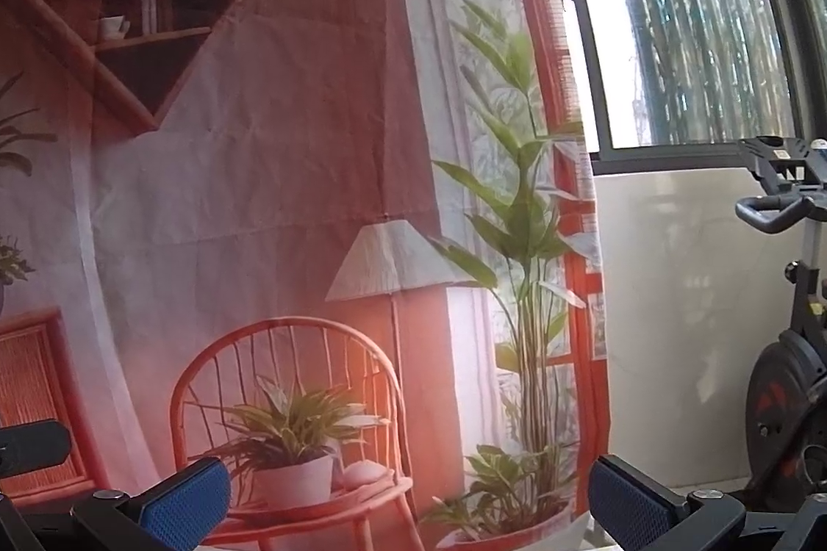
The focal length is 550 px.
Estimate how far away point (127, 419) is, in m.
0.779
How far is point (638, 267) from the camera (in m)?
1.423
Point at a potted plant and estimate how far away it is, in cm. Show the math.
Pixel: (289, 439)
Opposite edges: (252, 485), (325, 388)
Size in pixels = √((325 - 252)² + (485 - 388)²) = 121 px
True size ≈ 20.8 cm
Depth = focal length × true size / size in pixels = 550 × 20.8 / 121 = 94.5 cm
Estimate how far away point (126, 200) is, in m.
0.731
